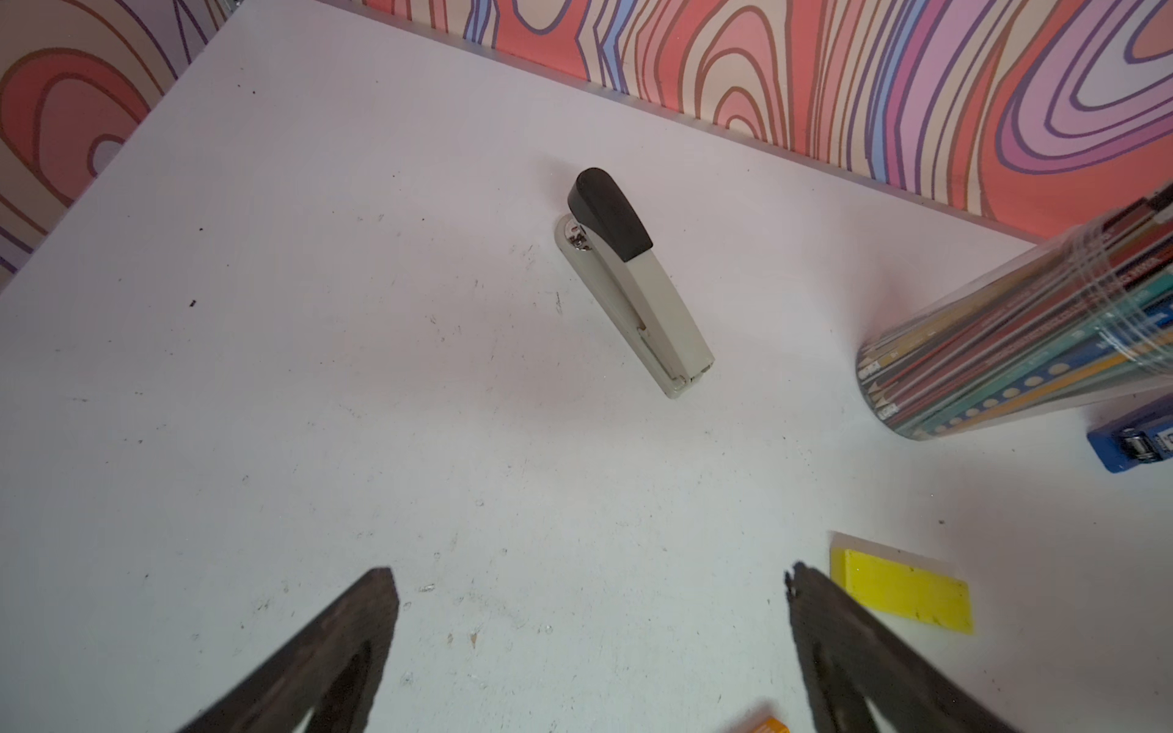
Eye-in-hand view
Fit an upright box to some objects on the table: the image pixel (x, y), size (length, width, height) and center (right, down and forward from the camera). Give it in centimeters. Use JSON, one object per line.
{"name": "gray stapler", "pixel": [603, 238], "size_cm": [14.4, 2.8, 6.0], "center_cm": [2.9, -5.1, 27.2]}

